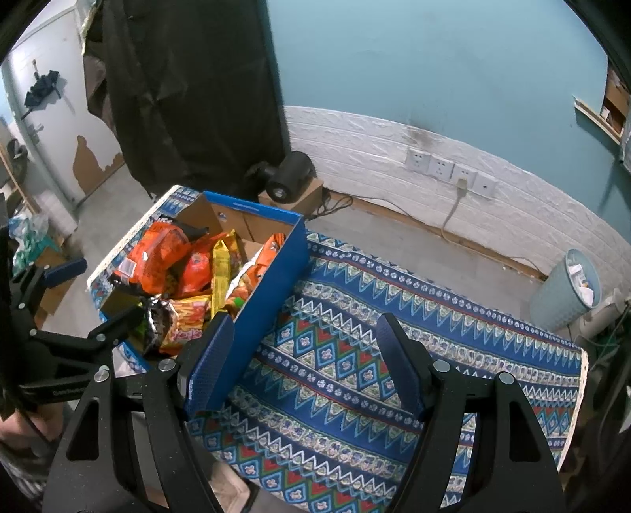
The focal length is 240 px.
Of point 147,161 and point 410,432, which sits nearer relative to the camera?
point 410,432

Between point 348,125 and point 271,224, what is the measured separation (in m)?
0.577

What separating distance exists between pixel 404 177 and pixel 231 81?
0.665m

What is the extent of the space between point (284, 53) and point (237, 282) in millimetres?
799

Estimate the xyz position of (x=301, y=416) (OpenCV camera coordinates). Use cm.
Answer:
(-1.6, 21.1, 27.3)

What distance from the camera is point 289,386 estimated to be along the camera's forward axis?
0.294 meters

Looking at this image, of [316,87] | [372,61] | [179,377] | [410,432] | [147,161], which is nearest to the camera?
[179,377]

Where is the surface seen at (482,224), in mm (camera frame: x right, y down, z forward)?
(617, -118, 746)

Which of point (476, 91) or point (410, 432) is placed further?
point (476, 91)

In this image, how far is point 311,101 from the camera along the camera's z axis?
750 millimetres

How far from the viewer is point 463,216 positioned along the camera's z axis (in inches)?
30.57

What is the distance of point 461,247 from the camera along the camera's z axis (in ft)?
2.787

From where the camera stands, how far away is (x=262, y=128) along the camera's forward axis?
2.567ft

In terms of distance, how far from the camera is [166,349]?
0.264m

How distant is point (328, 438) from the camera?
256 mm

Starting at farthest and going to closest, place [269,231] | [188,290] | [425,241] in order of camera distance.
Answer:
1. [425,241]
2. [269,231]
3. [188,290]

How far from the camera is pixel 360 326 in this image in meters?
0.346

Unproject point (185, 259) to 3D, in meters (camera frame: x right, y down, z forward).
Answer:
(-0.197, 0.004, 0.334)

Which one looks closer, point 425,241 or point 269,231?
point 269,231

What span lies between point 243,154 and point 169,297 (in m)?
0.628

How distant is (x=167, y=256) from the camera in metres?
0.295

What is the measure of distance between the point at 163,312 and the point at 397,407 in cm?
35.9

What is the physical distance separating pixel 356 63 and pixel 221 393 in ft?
2.825
